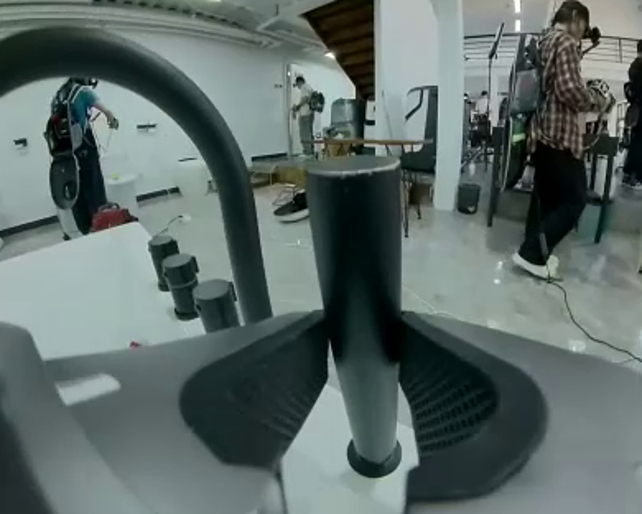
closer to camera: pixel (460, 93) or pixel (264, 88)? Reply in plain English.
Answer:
Between pixel (460, 93) and pixel (264, 88), the lens is nearest to pixel (460, 93).
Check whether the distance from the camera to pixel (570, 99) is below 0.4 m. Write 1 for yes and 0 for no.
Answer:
0
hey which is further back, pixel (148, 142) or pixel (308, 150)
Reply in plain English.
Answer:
Checking pixel (148, 142) against pixel (308, 150), the farther from the camera turns out to be pixel (308, 150).
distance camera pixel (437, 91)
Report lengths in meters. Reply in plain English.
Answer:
In this image, the depth of pixel (437, 91) is roughly 2.18 m.
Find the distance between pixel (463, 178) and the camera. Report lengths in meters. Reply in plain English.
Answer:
Looking through the camera, pixel (463, 178) is about 2.39 m away.
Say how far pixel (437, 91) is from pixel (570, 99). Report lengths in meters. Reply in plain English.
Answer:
The distance separating pixel (437, 91) and pixel (570, 99) is roughly 1.93 m.
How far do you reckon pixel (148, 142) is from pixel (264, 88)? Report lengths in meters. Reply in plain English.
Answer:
The Euclidean distance from pixel (148, 142) to pixel (264, 88) measures 2.46 m.
